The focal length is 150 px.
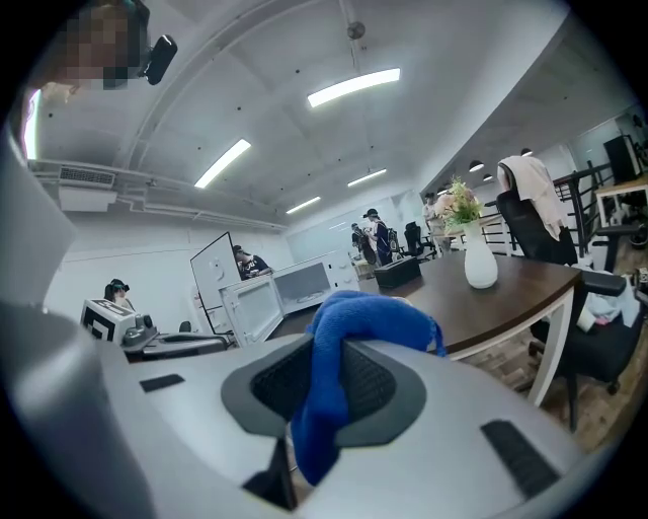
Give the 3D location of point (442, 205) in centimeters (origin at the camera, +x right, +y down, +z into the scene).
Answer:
(35.2, -16.2, 38.0)

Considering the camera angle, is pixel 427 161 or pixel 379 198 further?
pixel 379 198

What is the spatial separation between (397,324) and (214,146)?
3.864 metres

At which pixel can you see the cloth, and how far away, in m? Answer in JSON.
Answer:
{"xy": [349, 335], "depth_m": 0.095}

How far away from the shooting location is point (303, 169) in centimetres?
421.2

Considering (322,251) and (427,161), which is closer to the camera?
(427,161)

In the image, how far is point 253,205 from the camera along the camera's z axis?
4.811 meters

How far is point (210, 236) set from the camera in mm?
3351

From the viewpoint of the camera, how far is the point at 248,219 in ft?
14.284

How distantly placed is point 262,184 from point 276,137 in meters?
1.796

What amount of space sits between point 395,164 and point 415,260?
5729 mm

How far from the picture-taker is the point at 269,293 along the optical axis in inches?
29.22

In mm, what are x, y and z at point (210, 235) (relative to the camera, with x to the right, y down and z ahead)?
(-2980, -601, 3360)

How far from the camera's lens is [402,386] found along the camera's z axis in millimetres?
46

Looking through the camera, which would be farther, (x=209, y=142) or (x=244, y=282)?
(x=209, y=142)

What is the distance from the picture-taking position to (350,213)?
5.334 meters

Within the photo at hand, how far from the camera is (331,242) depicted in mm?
5543

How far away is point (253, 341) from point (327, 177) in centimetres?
548.9
